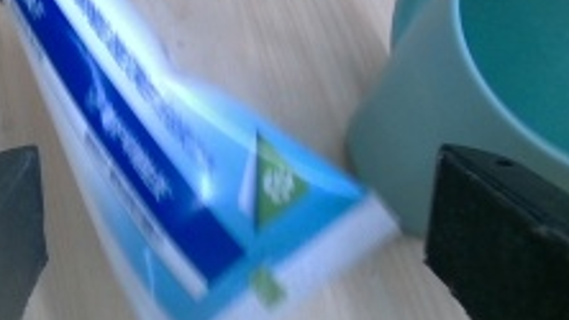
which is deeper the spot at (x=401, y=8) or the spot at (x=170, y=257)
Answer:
The spot at (x=401, y=8)
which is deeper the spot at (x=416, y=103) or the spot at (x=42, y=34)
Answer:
The spot at (x=416, y=103)
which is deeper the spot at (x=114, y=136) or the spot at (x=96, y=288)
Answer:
The spot at (x=96, y=288)
